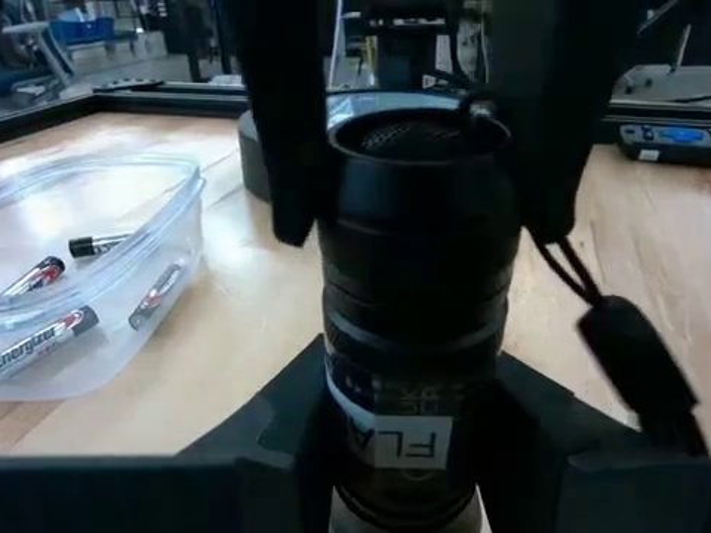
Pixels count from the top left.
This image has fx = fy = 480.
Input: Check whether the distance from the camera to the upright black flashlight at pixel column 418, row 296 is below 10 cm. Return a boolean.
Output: true
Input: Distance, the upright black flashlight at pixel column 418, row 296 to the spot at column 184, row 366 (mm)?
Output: 143 mm
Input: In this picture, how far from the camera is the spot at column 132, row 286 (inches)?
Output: 8.3 in
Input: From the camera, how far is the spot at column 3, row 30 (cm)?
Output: 265.0 cm
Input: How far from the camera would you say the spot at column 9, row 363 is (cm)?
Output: 17.6 cm
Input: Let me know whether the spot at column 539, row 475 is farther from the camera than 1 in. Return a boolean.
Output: true
